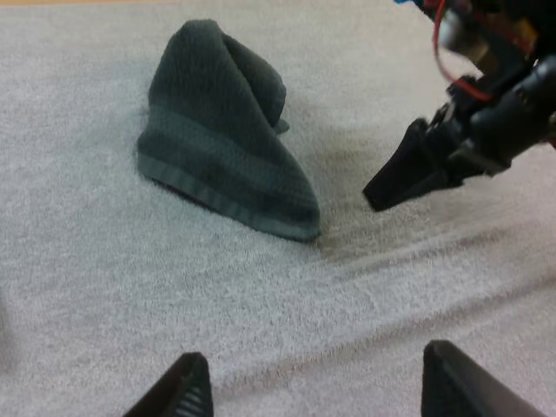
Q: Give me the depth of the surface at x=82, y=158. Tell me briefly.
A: Close to 47.9 centimetres.
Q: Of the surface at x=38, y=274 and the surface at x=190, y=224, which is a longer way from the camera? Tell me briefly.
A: Looks like the surface at x=190, y=224.
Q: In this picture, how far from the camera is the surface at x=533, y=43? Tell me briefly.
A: About 31.8 centimetres.
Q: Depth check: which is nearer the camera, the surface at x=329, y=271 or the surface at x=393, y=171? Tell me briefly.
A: Going with the surface at x=393, y=171.
